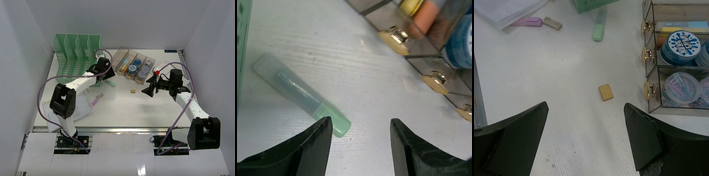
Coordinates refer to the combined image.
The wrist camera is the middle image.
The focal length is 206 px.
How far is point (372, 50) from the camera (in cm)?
25.3
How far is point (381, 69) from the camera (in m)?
0.26
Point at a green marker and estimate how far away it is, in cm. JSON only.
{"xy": [301, 94], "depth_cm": 21.2}
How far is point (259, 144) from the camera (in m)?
0.21
